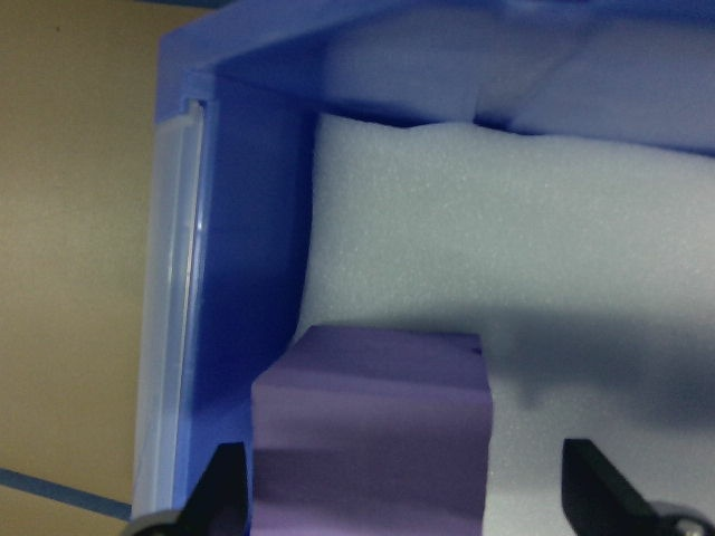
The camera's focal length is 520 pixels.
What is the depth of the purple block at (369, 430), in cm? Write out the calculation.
Real size ≈ 5.8 cm
Opposite edges: (252, 430), (489, 432)
Apparent size = √((489 − 252)² + (432 − 430)²) = 237 px
Depth = focal length × real size / apparent size = 520 × 5.8 / 237 = 12.7 cm
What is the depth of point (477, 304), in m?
0.18
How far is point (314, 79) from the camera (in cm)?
13.0
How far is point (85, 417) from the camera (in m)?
0.24
